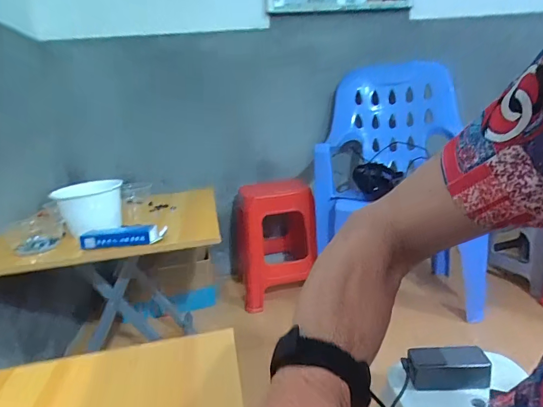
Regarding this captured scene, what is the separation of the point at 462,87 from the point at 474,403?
52.61 inches

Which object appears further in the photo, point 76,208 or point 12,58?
point 12,58

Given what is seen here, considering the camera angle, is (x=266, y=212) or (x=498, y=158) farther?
(x=266, y=212)

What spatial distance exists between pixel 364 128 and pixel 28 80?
132.5cm

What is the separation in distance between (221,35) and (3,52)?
70.4 cm

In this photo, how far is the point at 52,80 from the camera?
1.422 metres

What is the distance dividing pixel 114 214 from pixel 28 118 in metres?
0.867

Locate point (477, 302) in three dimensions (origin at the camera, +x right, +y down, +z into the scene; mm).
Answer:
(699, 334, 1270)

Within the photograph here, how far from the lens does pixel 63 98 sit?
5.037ft

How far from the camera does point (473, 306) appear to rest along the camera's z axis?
127.2 cm

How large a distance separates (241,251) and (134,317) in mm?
728

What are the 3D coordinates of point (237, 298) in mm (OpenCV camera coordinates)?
(-160, 446, 1777)

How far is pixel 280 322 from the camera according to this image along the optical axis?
5.834ft

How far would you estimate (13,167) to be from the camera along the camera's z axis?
4.329 feet

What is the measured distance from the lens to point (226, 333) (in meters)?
0.476

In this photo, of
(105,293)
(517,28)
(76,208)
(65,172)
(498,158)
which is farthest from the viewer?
(65,172)

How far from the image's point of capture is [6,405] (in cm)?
35.8

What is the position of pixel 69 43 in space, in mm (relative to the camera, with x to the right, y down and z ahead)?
(-649, -514, 1214)

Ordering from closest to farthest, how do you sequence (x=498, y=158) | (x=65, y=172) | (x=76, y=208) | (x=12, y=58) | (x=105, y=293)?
(x=498, y=158) < (x=76, y=208) < (x=105, y=293) < (x=12, y=58) < (x=65, y=172)

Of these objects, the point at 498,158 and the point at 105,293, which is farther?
the point at 105,293

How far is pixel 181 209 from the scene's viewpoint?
3.887 ft

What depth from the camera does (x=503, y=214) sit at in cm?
24.3

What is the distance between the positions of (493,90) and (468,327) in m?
0.982
